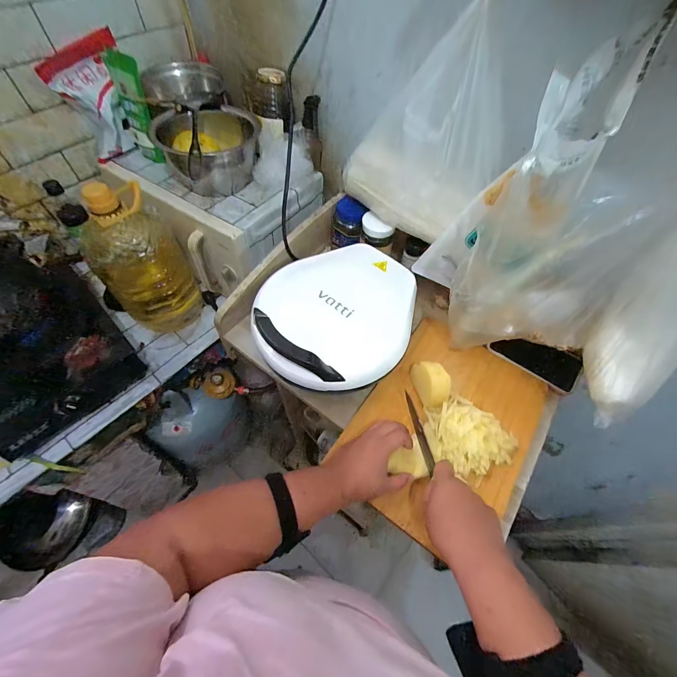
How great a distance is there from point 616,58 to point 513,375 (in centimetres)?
44.1

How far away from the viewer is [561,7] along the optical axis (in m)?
0.38

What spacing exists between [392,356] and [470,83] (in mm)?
393

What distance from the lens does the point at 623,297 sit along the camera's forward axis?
448mm

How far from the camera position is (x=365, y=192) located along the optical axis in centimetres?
60.6

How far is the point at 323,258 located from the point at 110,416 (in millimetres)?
562

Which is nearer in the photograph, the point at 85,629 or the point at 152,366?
the point at 85,629

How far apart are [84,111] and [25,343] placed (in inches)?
19.87

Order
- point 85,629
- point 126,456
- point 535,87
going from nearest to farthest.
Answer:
point 85,629, point 535,87, point 126,456

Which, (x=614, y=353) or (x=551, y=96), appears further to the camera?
(x=614, y=353)

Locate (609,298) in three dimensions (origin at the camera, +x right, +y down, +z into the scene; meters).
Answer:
(0.388, -0.058, 0.471)

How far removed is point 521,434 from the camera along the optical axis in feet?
1.78

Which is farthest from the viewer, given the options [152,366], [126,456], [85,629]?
[126,456]

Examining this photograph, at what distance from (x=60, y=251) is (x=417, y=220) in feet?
2.94

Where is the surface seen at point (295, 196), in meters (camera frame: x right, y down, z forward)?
(-0.097, -0.318, 0.737)

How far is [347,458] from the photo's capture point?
46.1 cm

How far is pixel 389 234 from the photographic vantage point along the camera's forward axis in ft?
2.08

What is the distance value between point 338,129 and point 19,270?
0.82 m

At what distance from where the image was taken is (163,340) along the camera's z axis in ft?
2.61

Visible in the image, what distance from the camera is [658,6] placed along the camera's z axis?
12.67 inches

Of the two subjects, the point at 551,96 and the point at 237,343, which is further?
the point at 237,343

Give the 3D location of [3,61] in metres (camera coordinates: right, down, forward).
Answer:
(-0.611, -0.505, 0.601)

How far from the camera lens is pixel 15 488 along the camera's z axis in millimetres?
622
